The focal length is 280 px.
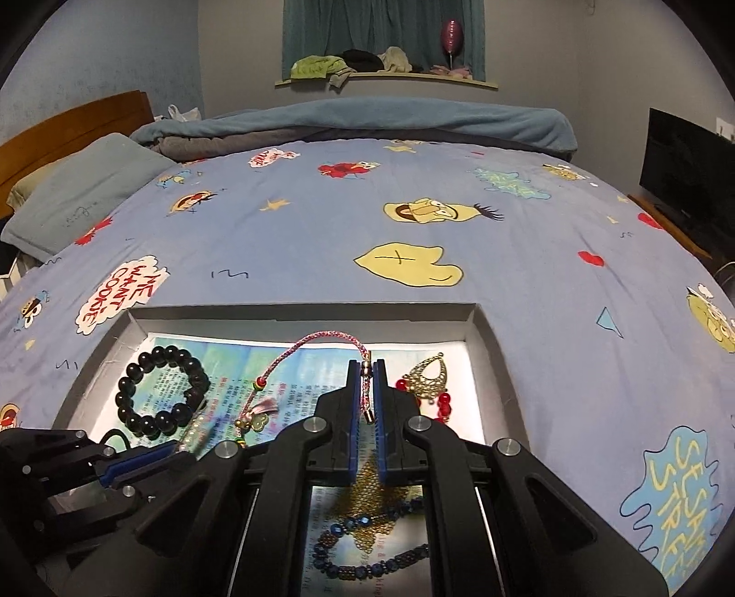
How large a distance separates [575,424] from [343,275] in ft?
0.732

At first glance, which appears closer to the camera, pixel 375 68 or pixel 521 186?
pixel 521 186

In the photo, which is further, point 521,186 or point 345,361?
point 521,186

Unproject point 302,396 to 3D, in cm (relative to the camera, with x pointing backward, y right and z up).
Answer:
(-16.4, -3.8, -5.9)

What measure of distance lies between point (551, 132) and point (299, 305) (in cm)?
105.9

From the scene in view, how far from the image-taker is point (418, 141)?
81.1 centimetres

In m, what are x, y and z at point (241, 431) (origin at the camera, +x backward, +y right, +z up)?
(-0.146, -0.074, -0.079)

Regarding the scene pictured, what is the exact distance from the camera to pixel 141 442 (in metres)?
0.131

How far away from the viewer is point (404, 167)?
0.541 meters

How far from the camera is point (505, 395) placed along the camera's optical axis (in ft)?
0.405

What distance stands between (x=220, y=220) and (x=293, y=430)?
0.417m

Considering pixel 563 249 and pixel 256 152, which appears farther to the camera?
pixel 256 152

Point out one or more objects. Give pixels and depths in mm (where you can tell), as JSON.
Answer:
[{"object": "pink woven cord bracelet", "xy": [322, 340]}, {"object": "blue cartoon-print sheet", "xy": [322, 221], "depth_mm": 357}]

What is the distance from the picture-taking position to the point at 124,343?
18.7cm

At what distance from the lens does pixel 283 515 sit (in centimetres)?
4.6

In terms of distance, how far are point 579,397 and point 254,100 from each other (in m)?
2.420

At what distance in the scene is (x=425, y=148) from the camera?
70.3 centimetres

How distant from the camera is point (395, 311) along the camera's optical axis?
0.177 m
